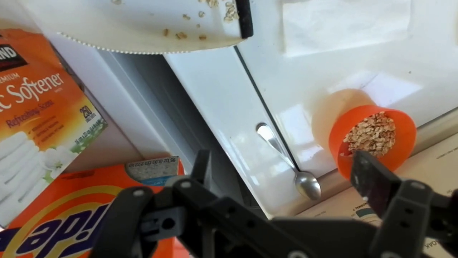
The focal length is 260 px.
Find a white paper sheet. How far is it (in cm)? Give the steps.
Location: (347, 25)
Opposite edges: (283, 30), (410, 17)
Span in pixels = sqrt((410 - 283)**2 + (30 - 17)**2) = 128 px
True span ~ 17.0 cm
Depth = focal length * true span / span in pixels = 260 * 17.0 / 128 = 34.5 cm
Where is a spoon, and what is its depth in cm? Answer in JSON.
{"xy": [307, 183], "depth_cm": 42.7}
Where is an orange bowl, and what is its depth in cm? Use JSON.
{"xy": [405, 139], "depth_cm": 39.7}
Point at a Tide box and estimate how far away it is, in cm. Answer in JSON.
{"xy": [96, 214], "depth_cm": 28.8}
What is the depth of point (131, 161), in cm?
38.3
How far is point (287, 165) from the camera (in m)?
0.421
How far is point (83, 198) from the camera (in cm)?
31.6
